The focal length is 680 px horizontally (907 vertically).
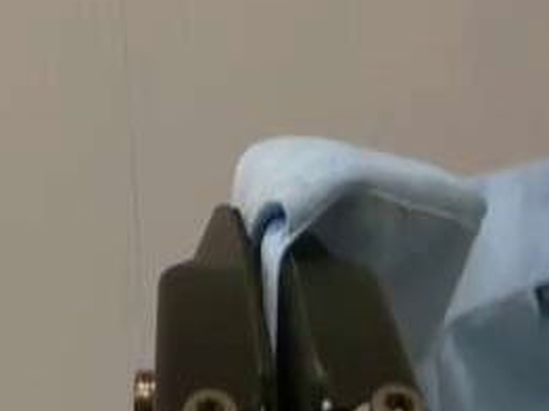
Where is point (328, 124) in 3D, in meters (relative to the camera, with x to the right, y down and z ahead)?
(0.049, -0.056, 0.653)

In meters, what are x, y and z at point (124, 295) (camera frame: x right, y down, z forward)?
(-0.138, 0.062, 0.605)

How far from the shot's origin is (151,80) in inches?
23.38

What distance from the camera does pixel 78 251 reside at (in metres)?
0.586

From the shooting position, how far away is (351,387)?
0.101 meters

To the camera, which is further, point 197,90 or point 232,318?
point 197,90

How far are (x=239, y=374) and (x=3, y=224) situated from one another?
0.513 meters

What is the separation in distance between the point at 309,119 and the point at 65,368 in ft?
0.929

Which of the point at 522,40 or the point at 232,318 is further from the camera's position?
the point at 522,40

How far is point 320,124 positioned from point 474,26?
0.174 metres

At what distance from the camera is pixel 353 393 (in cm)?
10.0

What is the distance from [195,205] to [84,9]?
0.530ft

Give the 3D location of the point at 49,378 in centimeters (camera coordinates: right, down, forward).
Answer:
(-20.4, 11.8, 58.8)

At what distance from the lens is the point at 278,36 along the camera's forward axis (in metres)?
0.629

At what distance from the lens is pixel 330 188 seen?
0.442 ft

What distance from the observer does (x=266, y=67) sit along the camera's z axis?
62.9 centimetres

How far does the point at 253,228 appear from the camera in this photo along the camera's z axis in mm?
137

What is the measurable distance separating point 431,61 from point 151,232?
0.979ft

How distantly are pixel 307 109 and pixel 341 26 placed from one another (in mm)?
65

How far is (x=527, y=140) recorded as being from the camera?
0.731 m
